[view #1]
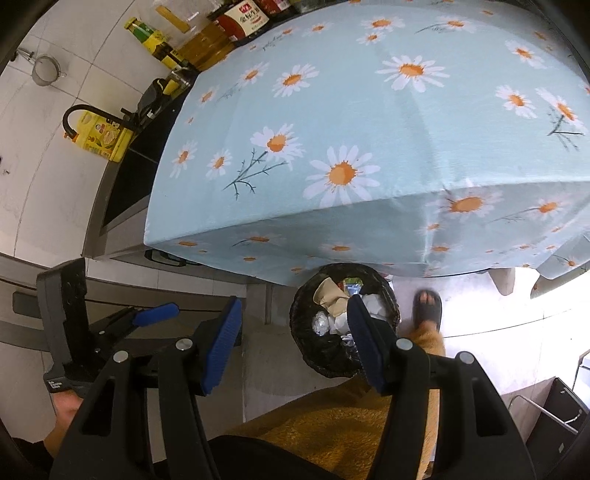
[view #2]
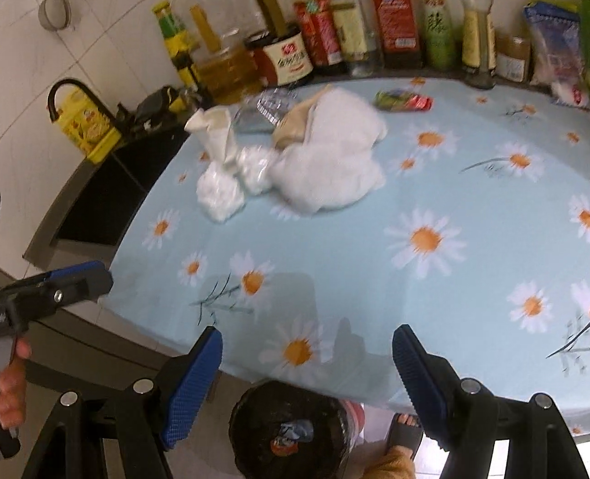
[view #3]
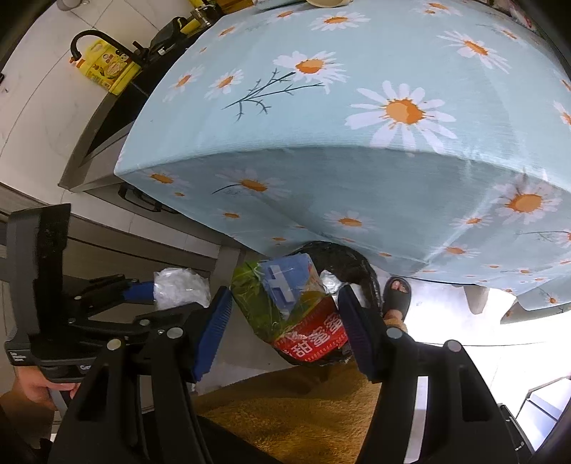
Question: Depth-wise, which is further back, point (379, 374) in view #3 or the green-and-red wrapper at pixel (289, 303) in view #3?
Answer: The green-and-red wrapper at pixel (289, 303) in view #3, I'd say.

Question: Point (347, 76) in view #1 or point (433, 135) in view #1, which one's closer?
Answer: The nearer one is point (433, 135) in view #1.

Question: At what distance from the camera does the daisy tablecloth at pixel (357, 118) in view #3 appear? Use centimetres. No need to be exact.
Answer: Close to 9 centimetres.

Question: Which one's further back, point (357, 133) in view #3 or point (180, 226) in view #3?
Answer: Point (180, 226) in view #3 is the farther one.

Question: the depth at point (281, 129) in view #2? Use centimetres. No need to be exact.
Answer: Roughly 28 centimetres.

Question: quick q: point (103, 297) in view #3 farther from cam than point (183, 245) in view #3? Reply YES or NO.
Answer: NO

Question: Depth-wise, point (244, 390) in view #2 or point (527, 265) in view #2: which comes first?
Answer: point (527, 265) in view #2

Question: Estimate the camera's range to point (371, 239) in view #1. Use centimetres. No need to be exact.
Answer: Depth: 22 centimetres.

